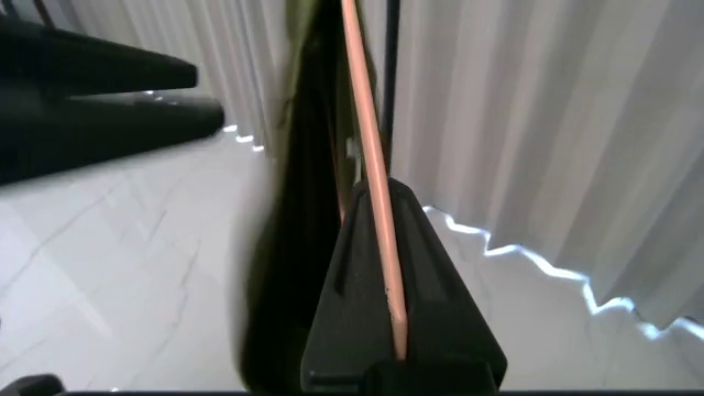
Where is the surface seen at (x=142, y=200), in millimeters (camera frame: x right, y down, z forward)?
(-1081, 3, 1858)

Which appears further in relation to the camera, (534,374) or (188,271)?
(188,271)

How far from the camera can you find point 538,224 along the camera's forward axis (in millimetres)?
1369

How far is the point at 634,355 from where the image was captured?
3.686 feet

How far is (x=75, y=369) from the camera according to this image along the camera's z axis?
1.160m

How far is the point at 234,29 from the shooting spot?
1.759 m

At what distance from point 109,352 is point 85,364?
73 mm

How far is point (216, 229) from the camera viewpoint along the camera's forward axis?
1686 mm

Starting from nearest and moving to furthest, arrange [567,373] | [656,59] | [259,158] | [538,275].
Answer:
[656,59], [567,373], [538,275], [259,158]

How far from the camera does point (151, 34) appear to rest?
2.383m

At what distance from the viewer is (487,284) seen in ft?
4.486

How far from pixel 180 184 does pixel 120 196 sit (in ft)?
1.020

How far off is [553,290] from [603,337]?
207 millimetres

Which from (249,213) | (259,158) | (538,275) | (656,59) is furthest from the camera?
(259,158)

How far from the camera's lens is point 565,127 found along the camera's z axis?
1.113 meters

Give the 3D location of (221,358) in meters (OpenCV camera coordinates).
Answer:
(-0.420, 0.522, 1.173)

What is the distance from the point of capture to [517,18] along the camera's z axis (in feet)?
3.389

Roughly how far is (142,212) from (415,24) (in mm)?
1539

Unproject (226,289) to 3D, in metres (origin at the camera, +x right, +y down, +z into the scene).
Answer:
(-0.484, 0.354, 1.405)

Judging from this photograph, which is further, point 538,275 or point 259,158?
point 259,158

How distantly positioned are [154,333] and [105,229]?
0.732 m

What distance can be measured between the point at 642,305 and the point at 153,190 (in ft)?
7.302

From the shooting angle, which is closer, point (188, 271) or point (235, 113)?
point (188, 271)
